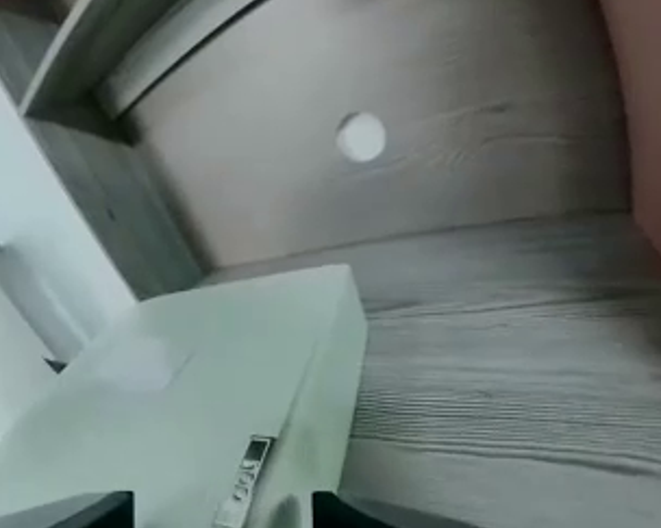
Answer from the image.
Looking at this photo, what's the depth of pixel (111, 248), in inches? 14.7 inches.
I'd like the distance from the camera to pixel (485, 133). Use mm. About 306 millimeters from the camera.
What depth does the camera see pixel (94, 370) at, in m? About 0.160 meters.
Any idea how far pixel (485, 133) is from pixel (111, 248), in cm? It's about 44.1 centimeters.
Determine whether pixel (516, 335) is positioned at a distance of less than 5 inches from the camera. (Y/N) N.
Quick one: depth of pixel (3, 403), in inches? Maybe 22.3 inches.
